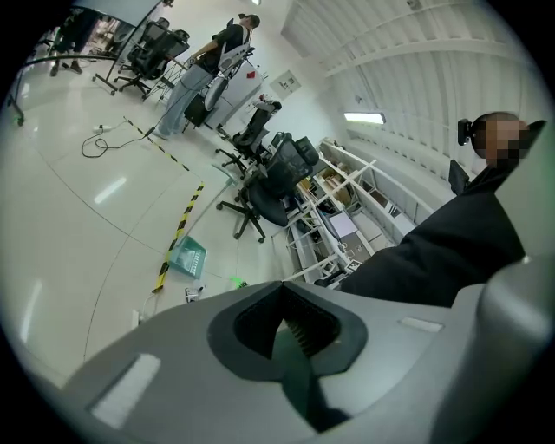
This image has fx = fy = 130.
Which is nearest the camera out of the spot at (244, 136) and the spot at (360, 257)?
The spot at (360, 257).
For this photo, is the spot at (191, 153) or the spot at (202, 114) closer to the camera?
The spot at (191, 153).
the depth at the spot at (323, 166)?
Approx. 2.16 meters.
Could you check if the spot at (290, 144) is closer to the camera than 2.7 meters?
Yes.
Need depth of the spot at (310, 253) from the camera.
Approx. 2.25 meters.
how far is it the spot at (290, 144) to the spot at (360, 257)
Approx. 1.39 meters.
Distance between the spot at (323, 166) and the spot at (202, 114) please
Approx. 2.41 meters.
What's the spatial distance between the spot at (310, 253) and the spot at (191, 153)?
Approx. 2.41 meters.
